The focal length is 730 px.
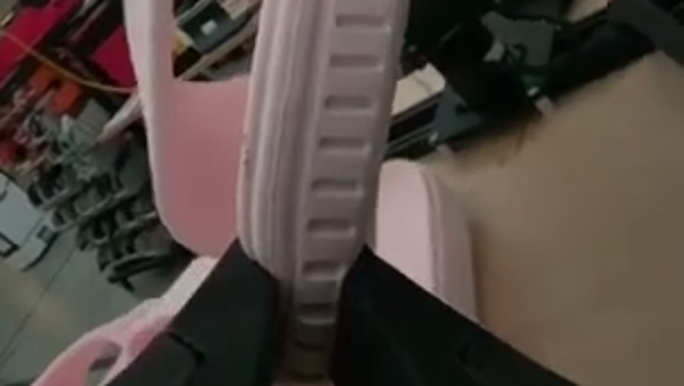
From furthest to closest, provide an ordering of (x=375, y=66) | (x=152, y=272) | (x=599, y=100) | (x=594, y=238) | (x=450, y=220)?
1. (x=152, y=272)
2. (x=599, y=100)
3. (x=594, y=238)
4. (x=450, y=220)
5. (x=375, y=66)

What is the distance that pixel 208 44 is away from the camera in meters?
2.481

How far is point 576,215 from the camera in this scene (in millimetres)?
548

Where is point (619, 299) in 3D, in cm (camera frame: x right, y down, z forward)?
(16.4, 6.3, 47.1)

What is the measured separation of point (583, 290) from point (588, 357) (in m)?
0.053

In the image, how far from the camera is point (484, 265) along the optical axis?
58.0cm

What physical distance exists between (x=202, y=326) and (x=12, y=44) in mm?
3338

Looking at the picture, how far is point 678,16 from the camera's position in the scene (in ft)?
1.963

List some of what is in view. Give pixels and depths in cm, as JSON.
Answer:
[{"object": "ribbed side wall", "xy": [330, 77], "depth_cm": 9.2}, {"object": "sole", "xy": [301, 312], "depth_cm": 9.8}]

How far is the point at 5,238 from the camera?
531.6 cm

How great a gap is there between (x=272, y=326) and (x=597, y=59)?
610mm

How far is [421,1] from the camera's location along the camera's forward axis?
2.105 ft

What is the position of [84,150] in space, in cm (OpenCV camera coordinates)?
(-118.8, -19.6, 323.8)

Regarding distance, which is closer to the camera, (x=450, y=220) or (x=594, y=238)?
(x=450, y=220)

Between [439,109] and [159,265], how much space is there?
10.811 feet

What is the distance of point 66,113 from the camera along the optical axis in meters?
3.197

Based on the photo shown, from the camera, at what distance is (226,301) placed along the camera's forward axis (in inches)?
3.21

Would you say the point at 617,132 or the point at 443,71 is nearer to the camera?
the point at 617,132
